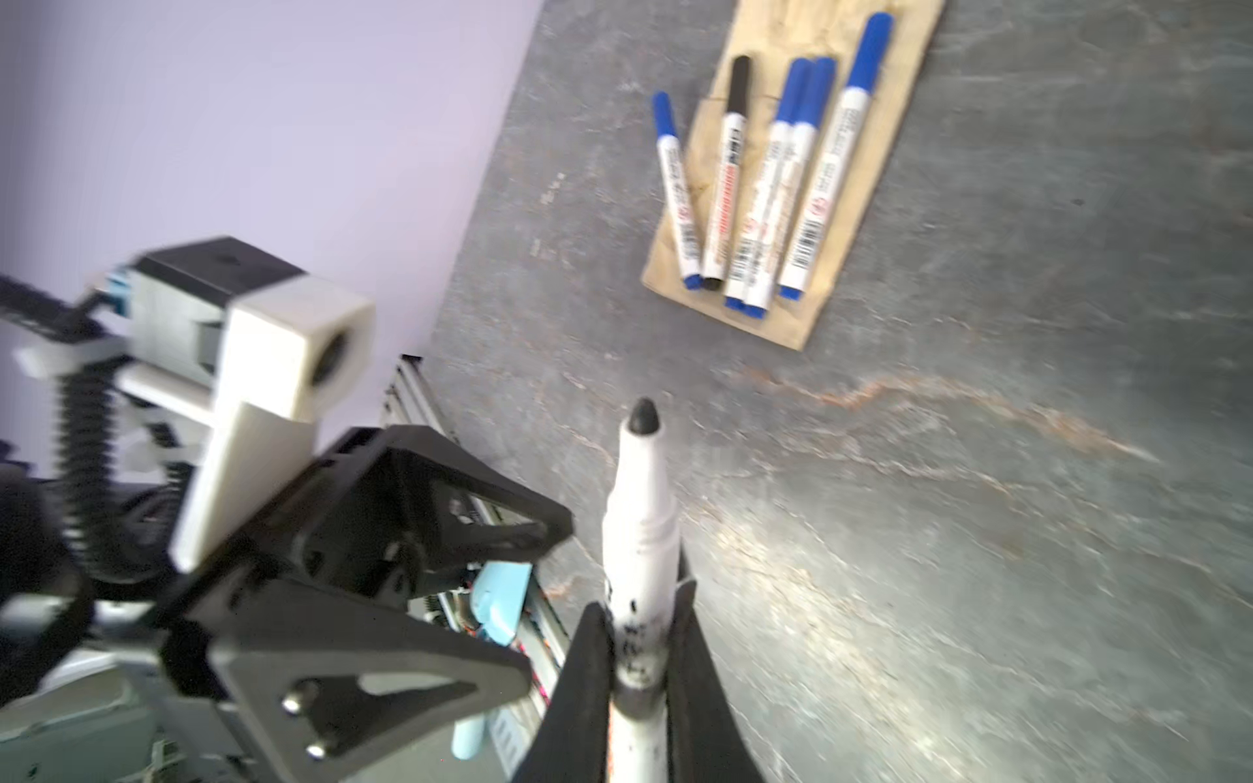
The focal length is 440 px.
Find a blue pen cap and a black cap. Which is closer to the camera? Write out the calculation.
Blue pen cap: pixel (819, 83), depth ~ 24.3 cm
Black cap: pixel (737, 96), depth ~ 27.7 cm
Depths: 24.3 < 27.7
Closer to the camera: blue pen cap
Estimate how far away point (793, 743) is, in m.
0.23
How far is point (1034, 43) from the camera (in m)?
0.20
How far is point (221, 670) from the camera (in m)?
0.11
